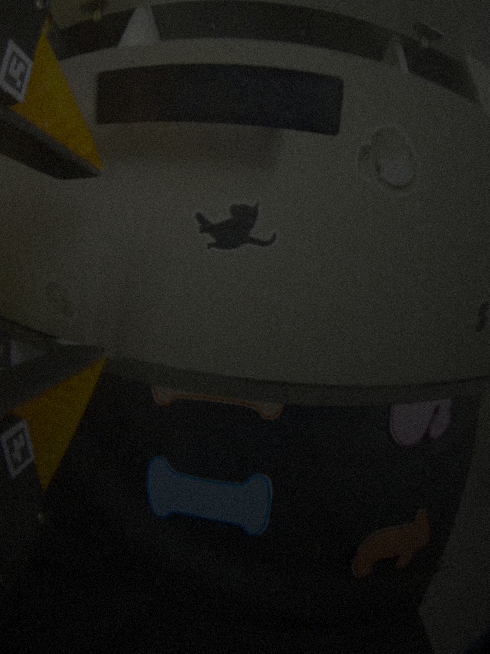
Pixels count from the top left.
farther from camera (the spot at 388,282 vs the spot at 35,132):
The spot at 388,282.
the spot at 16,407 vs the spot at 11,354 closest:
The spot at 16,407.
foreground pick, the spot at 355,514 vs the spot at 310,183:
The spot at 310,183.
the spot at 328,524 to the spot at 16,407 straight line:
33.1 cm.
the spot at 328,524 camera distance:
28.5 cm.
